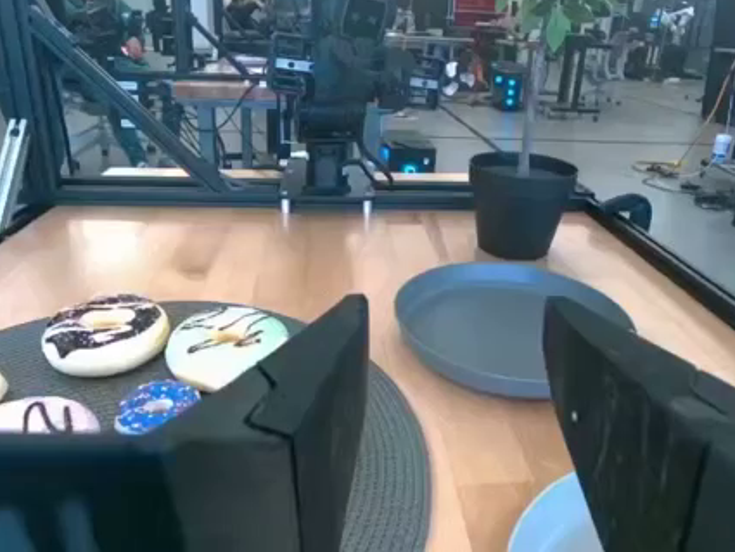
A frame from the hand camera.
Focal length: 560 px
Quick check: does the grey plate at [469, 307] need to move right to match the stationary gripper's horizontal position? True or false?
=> false
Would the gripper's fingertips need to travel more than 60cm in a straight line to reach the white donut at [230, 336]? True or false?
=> false
